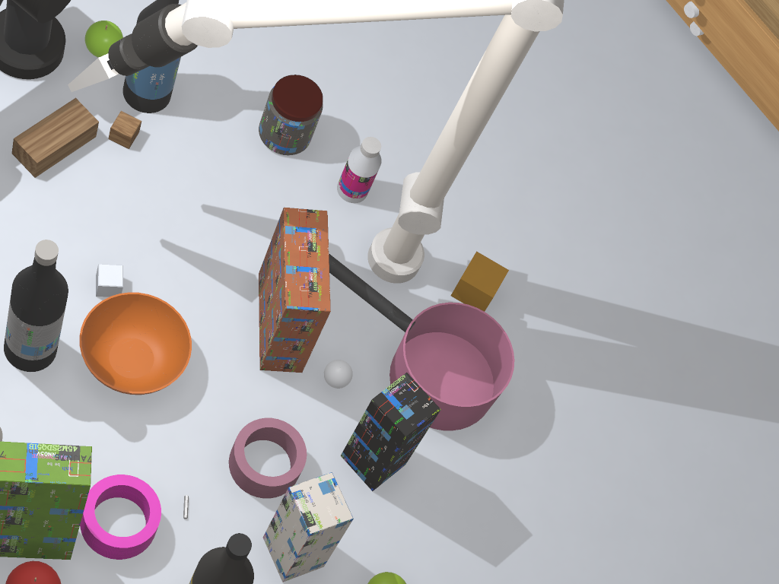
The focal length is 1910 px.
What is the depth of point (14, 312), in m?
2.615
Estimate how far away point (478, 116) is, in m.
2.566
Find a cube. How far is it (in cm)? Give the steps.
Pixel: (109, 280)
Edge pixels: (109, 265), (109, 296)
Size in pixels = 296 - 265 = 31 px
True size: about 4.6 cm
Distance = focal length * true size / size in pixels = 1910 * 4.6 / 31 = 283.4 cm
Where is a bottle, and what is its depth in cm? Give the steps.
Pixel: (36, 312)
Edge pixels: (10, 301), (65, 310)
Size in pixels = sqrt((65 - 10)^2 + (310 - 301)^2) = 56 px
True size: about 7.4 cm
Distance = focal length * true size / size in pixels = 1910 * 7.4 / 56 = 252.4 cm
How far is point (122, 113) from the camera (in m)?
2.938
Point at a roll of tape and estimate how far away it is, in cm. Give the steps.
Pixel: (132, 493)
Edge pixels: (110, 558), (132, 476)
Size in pixels = sqrt((132 - 110)^2 + (558 - 476)^2) = 85 px
True size: about 11.7 cm
Distance = focal length * true size / size in pixels = 1910 * 11.7 / 85 = 262.9 cm
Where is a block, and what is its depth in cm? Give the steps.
Pixel: (479, 282)
Edge pixels: (467, 304), (492, 261)
Size in pixels = sqrt((492 - 467)^2 + (304 - 261)^2) = 50 px
True size: about 7.7 cm
Distance = focal length * true size / size in pixels = 1910 * 7.7 / 50 = 294.1 cm
